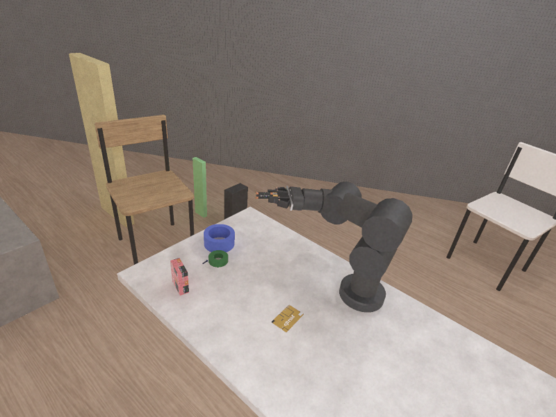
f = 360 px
Operator: How much distance lies between point (341, 249) and the card at (287, 318), point to point?
Robot: 1.70 meters.
Operator: quick q: the card at (287, 318) under 0.7 meters from the cam? Write 1 for yes and 0 for no.
Robot: 0
Operator: Which is nearer in depth, point (229, 233) or the box at (179, 276)?
Robot: The box at (179, 276).
Operator: How much distance separates the camera from point (343, 246)?
Robot: 2.69 meters.
Operator: In this picture, how far from the camera is point (354, 281)?
Robot: 1.06 meters.
